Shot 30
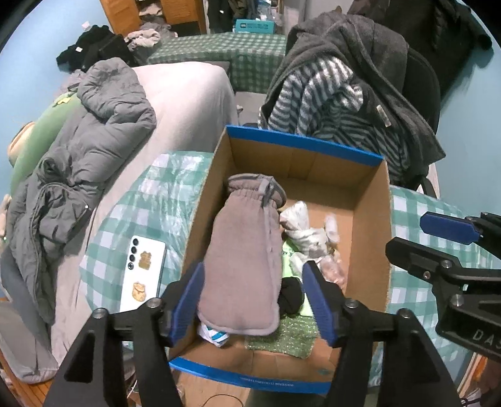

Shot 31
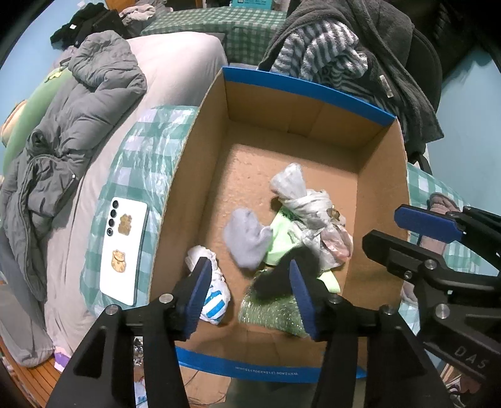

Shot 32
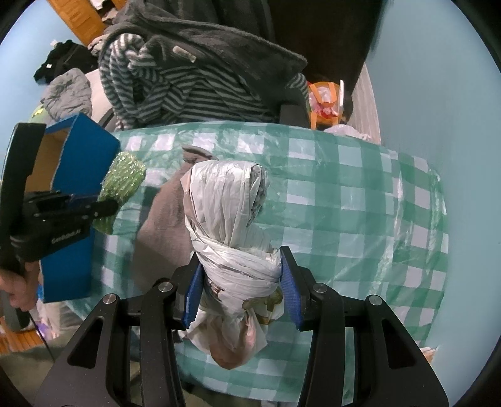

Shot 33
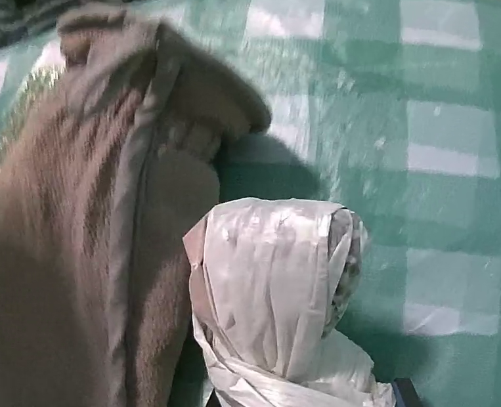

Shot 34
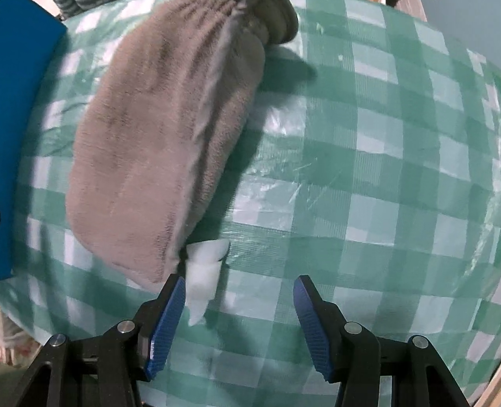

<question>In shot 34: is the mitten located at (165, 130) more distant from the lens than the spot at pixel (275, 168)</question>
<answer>no</answer>
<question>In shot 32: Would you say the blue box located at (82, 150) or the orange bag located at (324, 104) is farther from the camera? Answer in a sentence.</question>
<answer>Comparing the orange bag located at (324, 104) and the blue box located at (82, 150), the more distant object is the orange bag.</answer>
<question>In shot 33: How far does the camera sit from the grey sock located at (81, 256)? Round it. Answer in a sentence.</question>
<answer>The depth of the grey sock located at (81, 256) is 5 inches.</answer>
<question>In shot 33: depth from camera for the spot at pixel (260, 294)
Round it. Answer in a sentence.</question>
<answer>The distance between the lens and the spot at pixel (260, 294) is 4 inches.</answer>
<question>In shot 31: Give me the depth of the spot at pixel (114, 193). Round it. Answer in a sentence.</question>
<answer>From where the picture was taken, the spot at pixel (114, 193) is about 10 inches away.</answer>
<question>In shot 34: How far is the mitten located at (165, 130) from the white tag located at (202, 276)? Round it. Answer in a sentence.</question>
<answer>Going straight from the mitten located at (165, 130) to the white tag located at (202, 276) covers 3 inches.</answer>
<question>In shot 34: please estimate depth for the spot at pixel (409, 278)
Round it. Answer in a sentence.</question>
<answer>The depth at the spot at pixel (409, 278) is 5 inches.</answer>
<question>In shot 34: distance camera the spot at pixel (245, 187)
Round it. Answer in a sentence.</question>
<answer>The depth of the spot at pixel (245, 187) is 6 inches.</answer>
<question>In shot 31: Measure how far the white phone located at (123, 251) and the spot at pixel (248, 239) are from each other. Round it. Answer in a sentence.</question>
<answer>The Euclidean distance from the white phone located at (123, 251) to the spot at pixel (248, 239) measures 8 inches.</answer>
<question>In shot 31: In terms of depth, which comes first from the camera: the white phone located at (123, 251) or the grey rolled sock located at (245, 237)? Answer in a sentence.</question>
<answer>Looking at the white phone located at (123, 251) and the grey rolled sock located at (245, 237), the camera sits closer to the grey rolled sock.</answer>
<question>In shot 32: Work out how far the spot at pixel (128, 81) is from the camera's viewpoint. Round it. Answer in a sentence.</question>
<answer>The distance between the lens and the spot at pixel (128, 81) is 14 inches.</answer>
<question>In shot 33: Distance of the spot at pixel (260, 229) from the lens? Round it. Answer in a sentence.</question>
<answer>The spot at pixel (260, 229) has a depth from the camera of 4 inches.</answer>
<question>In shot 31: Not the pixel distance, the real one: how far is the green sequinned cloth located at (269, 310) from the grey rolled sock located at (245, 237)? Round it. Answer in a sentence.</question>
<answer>The straight-line distance between the green sequinned cloth located at (269, 310) and the grey rolled sock located at (245, 237) is 4 inches.</answer>
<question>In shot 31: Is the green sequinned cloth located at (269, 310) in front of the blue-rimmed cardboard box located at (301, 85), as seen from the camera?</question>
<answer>no</answer>
